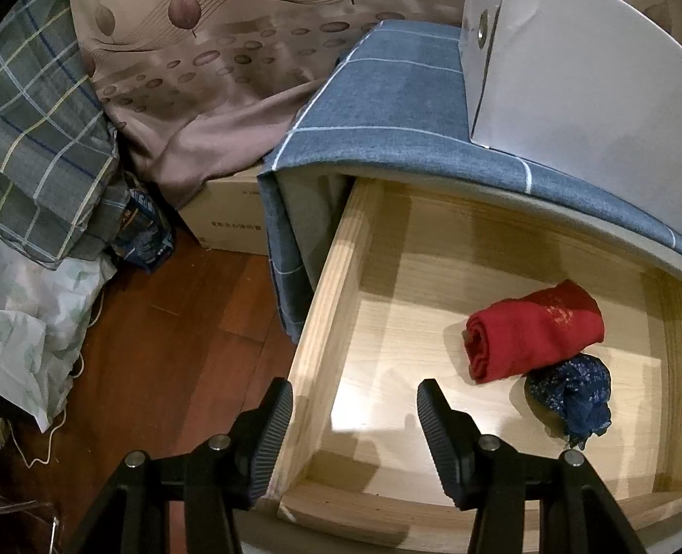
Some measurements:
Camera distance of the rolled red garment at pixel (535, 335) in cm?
Estimated at 18.5 cm.

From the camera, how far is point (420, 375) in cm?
22.5 cm, roughly.

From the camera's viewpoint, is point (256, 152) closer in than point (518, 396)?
no

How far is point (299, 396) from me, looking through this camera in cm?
It's roughly 15.5 cm from the lens.

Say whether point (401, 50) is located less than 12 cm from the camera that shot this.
no

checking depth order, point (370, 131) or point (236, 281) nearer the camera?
Point (370, 131) is closer to the camera.

